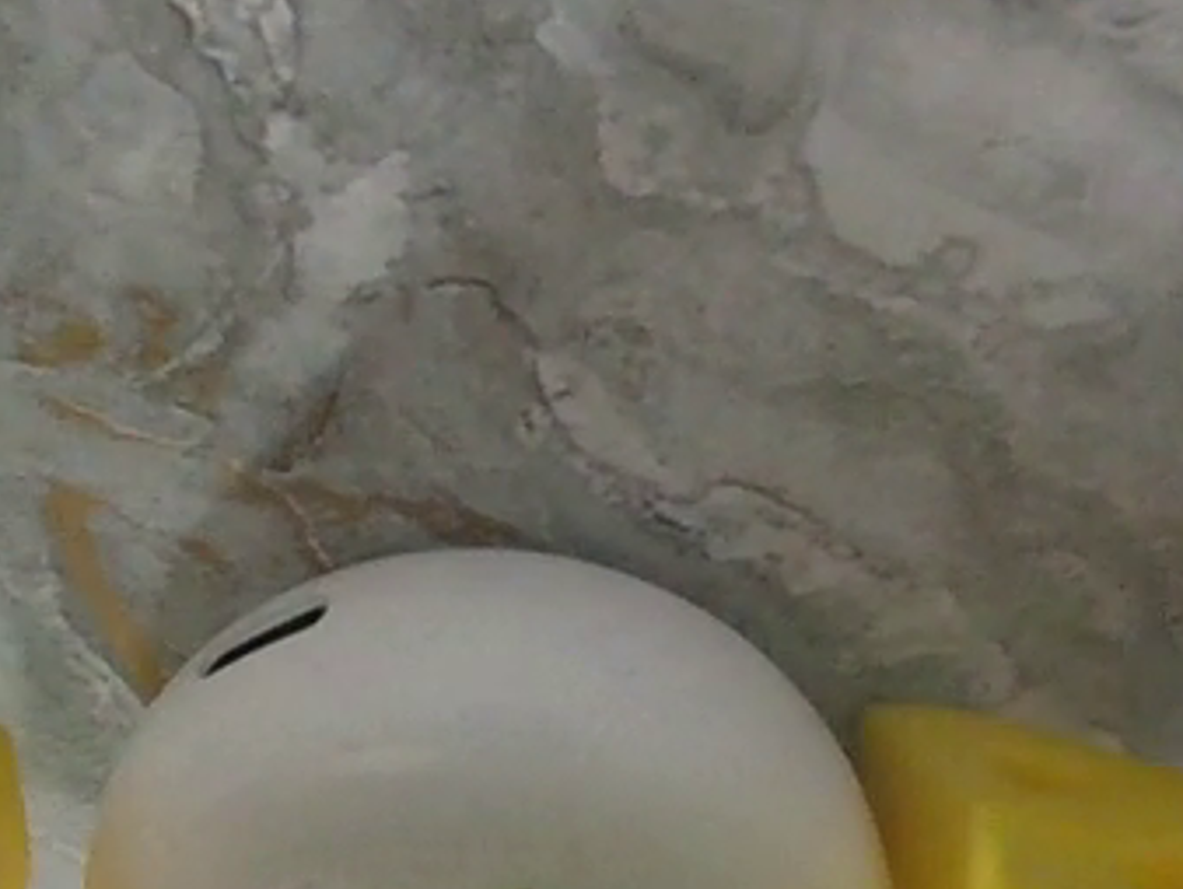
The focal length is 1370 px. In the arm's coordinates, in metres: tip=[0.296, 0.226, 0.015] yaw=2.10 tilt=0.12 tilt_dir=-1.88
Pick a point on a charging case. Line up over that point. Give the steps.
Charging case: pixel (488, 841)
Spot straight below the gripper: (436, 781)
Gap right in the picture ~ 0.004 m
Gap up in the picture ~ 0.011 m (as if seen from straight overhead; perspective puts the point's pixel below the landing spot)
Picture right, in the arm's axes = (cos(yaw), sin(yaw)) = (cos(2.10), sin(2.10)) = (-0.505, 0.863)
Picture up, in the arm's axes = (-sin(yaw), cos(yaw)) = (-0.863, -0.505)
Move = gap right * picture right + gap up * picture up = 0.004 * (-0.505, 0.863) + 0.011 * (-0.863, -0.505) = (-0.012, -0.002) m
New position = tip + move = (0.296, 0.226) + (-0.012, -0.002) = (0.284, 0.224) m
Length of the move = sqrt((-0.012)**2 + (-0.002)**2) = 0.012 m
Lined up before moving (within 0.02 m)? 0.012 < 0.02, so yes
